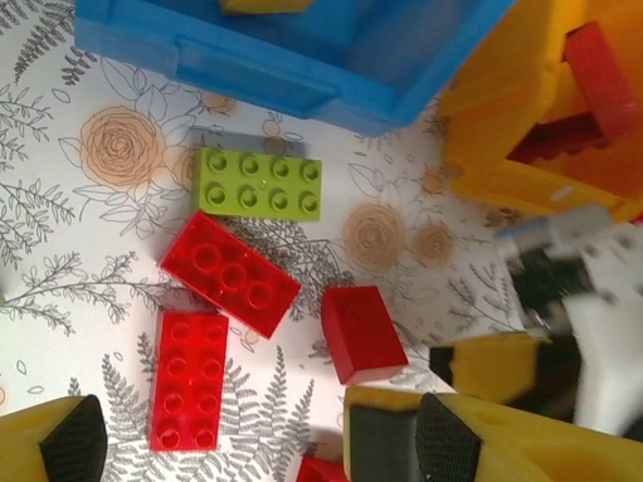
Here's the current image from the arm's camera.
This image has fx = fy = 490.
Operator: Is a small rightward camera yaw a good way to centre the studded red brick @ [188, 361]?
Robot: no
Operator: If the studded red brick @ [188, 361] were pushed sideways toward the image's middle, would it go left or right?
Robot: right
